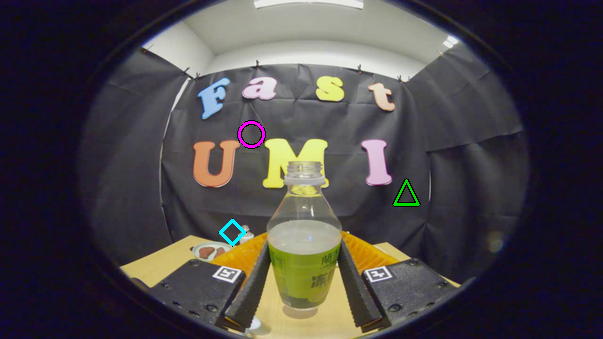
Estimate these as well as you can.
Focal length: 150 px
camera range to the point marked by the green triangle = 786 mm
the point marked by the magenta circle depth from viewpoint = 774 mm
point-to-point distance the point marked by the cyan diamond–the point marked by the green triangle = 1056 mm
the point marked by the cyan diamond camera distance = 700 mm
